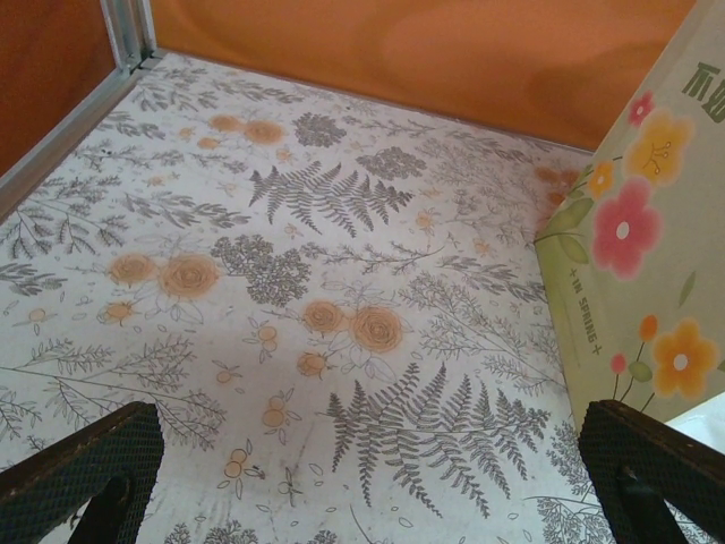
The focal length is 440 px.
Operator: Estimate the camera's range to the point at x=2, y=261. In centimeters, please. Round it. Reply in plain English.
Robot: The point at x=2, y=261 sits about 31 cm away.
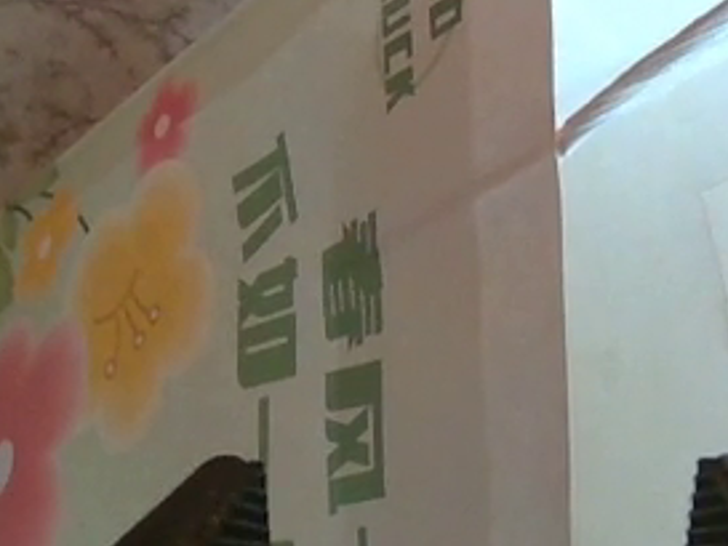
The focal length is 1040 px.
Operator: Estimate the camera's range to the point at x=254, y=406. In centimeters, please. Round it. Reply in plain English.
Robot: The point at x=254, y=406 sits about 17 cm away.
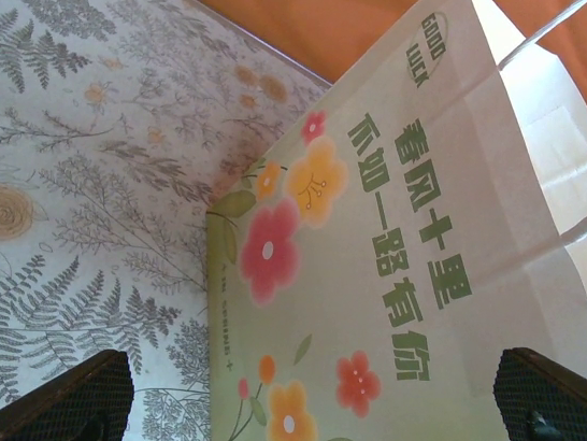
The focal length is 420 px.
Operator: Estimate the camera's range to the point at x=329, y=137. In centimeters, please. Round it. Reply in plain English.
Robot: The point at x=329, y=137 sits about 25 cm away.
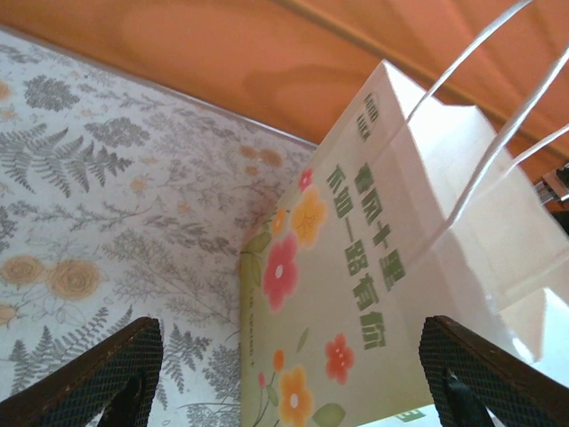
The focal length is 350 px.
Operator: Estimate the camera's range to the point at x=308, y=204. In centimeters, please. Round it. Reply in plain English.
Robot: The point at x=308, y=204 sits about 29 cm away.
